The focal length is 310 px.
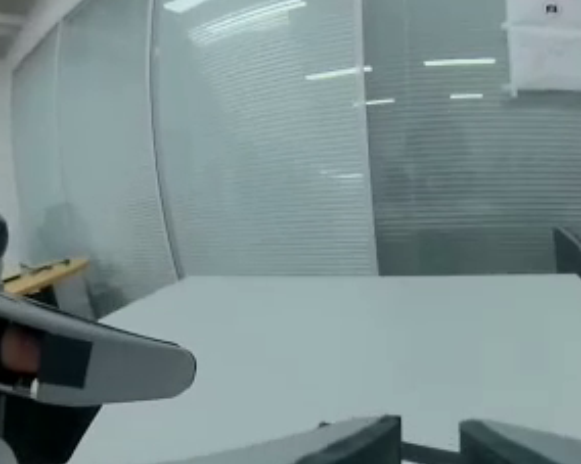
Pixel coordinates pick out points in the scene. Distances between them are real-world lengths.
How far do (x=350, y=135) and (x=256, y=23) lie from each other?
68.3 centimetres

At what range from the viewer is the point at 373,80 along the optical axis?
1117 mm

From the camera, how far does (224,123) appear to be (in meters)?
1.485

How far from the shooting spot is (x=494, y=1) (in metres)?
0.835

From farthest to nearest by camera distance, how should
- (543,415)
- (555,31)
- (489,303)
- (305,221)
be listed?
(305,221), (555,31), (489,303), (543,415)

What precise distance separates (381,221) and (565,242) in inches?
28.47

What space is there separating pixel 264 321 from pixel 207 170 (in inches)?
46.47

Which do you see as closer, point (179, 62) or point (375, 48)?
point (375, 48)

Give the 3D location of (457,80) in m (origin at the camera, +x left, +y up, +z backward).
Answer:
(-0.551, 0.572, -0.961)

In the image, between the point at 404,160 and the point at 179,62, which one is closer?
the point at 404,160

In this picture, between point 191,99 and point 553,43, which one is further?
point 191,99

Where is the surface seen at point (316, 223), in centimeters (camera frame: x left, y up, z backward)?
(-10.6, 3.5, -134.7)

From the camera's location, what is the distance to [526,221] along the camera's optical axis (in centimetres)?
91.3

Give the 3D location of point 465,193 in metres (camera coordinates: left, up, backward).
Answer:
(-0.627, 0.161, -1.018)

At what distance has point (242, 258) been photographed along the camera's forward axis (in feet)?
5.190

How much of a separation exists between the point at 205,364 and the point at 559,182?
1.198 metres

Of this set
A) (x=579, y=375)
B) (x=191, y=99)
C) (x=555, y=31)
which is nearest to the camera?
(x=579, y=375)

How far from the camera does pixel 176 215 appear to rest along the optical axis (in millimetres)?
1743

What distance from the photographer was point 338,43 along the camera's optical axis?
1.158m

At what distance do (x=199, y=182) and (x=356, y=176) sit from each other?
0.807 meters

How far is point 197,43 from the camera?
149.4 cm

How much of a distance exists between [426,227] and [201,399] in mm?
1005

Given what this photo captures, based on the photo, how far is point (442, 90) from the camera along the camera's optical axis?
39.13 inches
